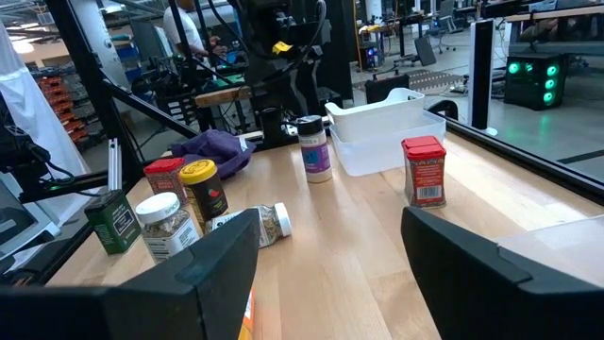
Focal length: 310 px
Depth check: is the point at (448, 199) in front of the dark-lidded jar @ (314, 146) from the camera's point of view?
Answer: yes
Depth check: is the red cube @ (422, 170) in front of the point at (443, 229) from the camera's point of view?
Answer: no
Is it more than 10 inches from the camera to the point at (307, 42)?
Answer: yes
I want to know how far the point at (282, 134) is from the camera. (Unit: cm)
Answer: 76.9 centimeters or so.
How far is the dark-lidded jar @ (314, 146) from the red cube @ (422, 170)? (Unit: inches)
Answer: My estimate is 7.6 inches.
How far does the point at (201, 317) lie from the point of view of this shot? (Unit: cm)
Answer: Looks like 6.1 centimeters.
